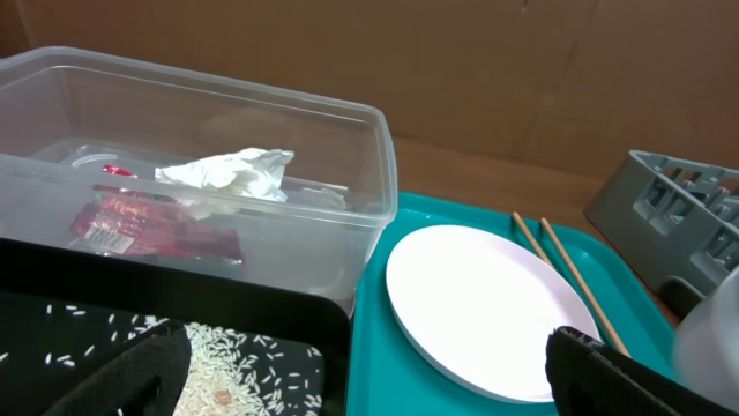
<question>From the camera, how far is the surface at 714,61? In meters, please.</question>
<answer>0.557 meters</answer>
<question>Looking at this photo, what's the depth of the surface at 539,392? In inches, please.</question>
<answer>10.8 inches</answer>
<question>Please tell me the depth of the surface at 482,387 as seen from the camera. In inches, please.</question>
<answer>10.2 inches</answer>
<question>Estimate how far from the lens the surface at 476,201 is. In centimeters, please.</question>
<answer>50.2 centimeters</answer>
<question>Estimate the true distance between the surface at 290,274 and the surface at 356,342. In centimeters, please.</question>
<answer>7.0 centimeters</answer>
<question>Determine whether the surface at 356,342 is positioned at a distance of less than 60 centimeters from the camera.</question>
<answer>Yes</answer>
